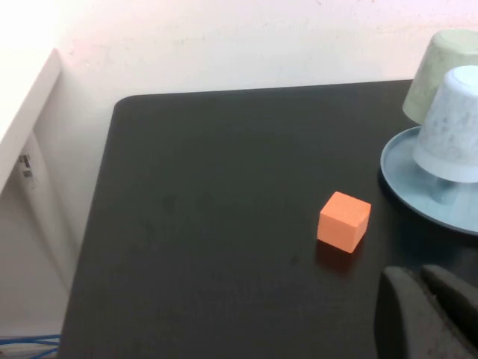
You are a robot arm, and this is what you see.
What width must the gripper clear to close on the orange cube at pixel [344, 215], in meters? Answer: 0.045
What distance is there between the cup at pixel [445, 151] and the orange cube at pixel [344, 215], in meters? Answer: 0.104
